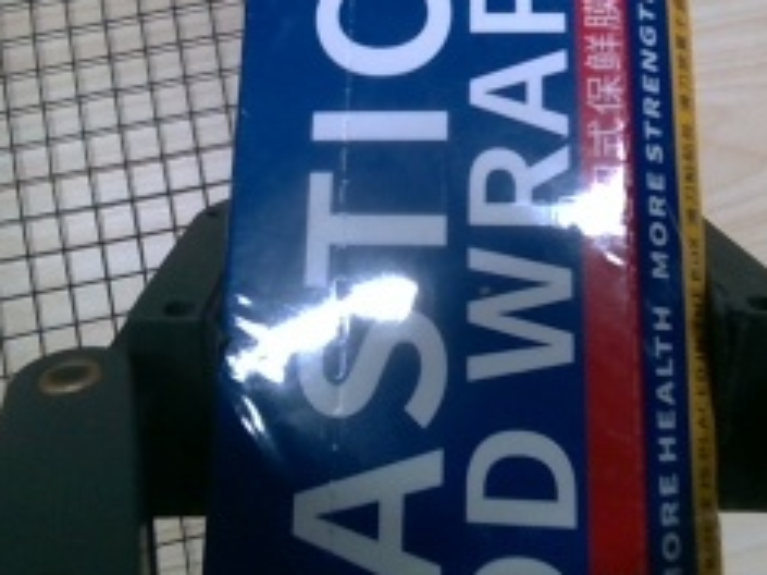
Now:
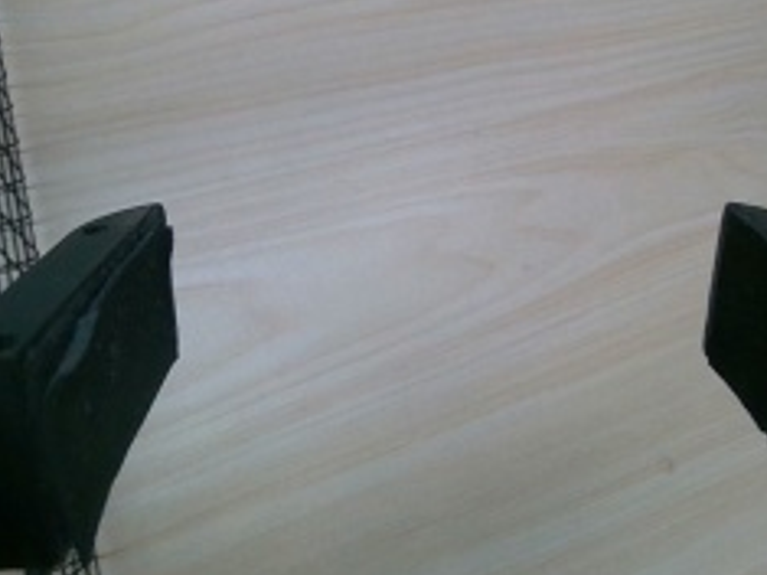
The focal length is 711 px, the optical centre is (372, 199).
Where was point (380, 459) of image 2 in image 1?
hidden
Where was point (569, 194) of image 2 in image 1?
out of view
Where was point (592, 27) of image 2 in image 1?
out of view
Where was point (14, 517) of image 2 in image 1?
on the gripper
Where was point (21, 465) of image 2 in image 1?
on the gripper
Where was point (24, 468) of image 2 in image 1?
on the gripper
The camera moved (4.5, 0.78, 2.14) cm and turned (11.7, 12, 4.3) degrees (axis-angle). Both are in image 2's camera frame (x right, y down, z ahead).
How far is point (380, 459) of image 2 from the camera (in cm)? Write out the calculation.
Same point in image 1: hidden, so can't triangulate
Depth ≈ 23.0 cm
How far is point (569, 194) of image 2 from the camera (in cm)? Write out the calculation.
Same point in image 1: out of view, so can't triangulate
Depth ≈ 27.9 cm
